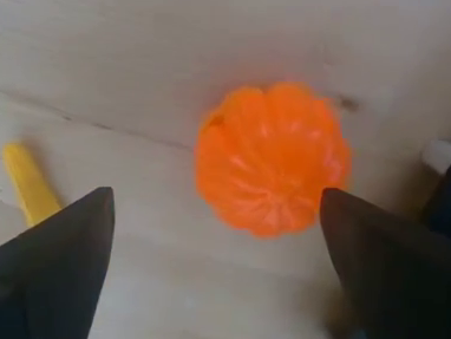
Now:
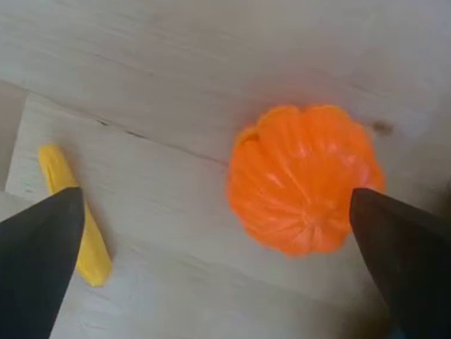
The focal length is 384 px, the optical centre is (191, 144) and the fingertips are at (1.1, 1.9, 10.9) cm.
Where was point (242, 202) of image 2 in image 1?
[209, 187]
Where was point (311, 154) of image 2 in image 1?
[273, 133]
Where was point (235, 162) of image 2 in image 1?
[201, 147]
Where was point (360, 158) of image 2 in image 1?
[324, 135]
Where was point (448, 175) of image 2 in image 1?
[418, 146]
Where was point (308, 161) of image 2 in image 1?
[271, 141]
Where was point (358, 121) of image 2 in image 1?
[323, 95]
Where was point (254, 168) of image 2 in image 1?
[219, 152]
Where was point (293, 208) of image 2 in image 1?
[259, 189]
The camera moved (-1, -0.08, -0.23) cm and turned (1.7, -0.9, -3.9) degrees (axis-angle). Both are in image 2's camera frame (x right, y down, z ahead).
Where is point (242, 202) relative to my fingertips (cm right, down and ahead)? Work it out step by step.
Same point in image 1: (209, 187)
Lens distortion: small
With the camera's turn undone = (209, 187) rotated by (-1.7, 0.9, 3.9) degrees = (212, 200)
Disparity in x = 212 - 242 = -30 px
Pixels from centre = 212 - 191 = 21 px
Depth = (focal length * move right - pixels from centre * move ahead) / disparity = (384 * (-1) - 21 * (-0.23)) / (-30) = (-384 - (-4.83)) / (-30) = -379.17 / (-30) = 12.6 cm
Right of the camera = (x - centre x) * depth / focal length = (242 - 191) * 12.6 / 384 = 1.7 cm
Down from the camera = (y - centre y) * depth / focal length = (202 - 144) * 12.6 / 384 = 1.9 cm
Offset = (right, down, depth) - fingertips = (1.7, 1.9, 12.6) - (1.1, 1.9, 10.9) = (0.6, 0.0, 1.7) cm
Between the fingers? no
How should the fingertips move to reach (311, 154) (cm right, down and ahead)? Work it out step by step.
Same point in image 1: (273, 133)
Lens distortion: small
With the camera's turn undone = (273, 133) rotated by (-1.7, 0.9, 3.9) degrees = (279, 150)
Disparity in x = 279 - 311 = -32 px
Pixels from centre = 279 - 191 = 88 px
Depth = (focal length * move right - pixels from centre * move ahead) / disparity = (384 * (-1) - 88 * (-0.23)) / (-32) = (-384 - (-20.24)) / (-32) = -363.76 / (-32) = 11.4 cm
Right of the camera = (x - centre x) * depth / focal length = (311 - 191) * 11.4 / 384 = 3.6 cm
Down from the camera = (y - centre y) * depth / focal length = (154 - 144) * 11.4 / 384 = 0.3 cm
Offset = (right, down, depth) - fingertips = (3.6, 0.3, 11.4) - (1.1, 1.9, 10.9) = (2.5, -1.6, 0.5) cm
Between the fingers? maybe
